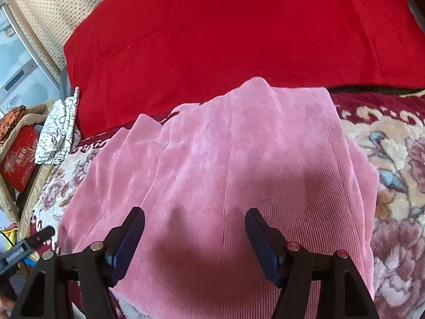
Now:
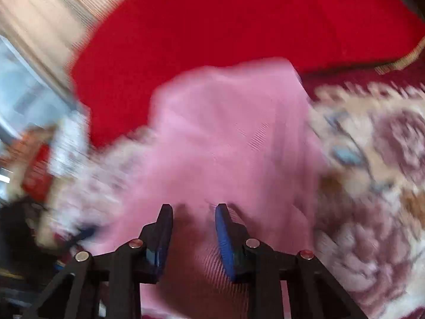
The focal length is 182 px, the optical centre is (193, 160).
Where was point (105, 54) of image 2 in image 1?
[109, 32]
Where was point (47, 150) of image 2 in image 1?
[31, 134]
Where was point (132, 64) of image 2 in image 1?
[141, 45]
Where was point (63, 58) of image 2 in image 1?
[57, 34]
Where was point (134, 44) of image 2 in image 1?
[146, 24]
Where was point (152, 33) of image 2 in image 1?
[171, 14]
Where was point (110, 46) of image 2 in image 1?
[117, 23]
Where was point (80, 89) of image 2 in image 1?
[71, 66]
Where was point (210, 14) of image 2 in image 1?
[244, 6]
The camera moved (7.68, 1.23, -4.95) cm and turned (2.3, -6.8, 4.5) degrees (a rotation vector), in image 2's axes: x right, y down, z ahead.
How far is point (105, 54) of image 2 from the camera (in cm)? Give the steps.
In image 1: (109, 32)
Lens distortion: too large to triangulate
Depth ≈ 55.2 cm
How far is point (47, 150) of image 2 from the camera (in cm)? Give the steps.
In image 1: (31, 134)
Lens distortion: too large to triangulate
Depth ≈ 75.1 cm
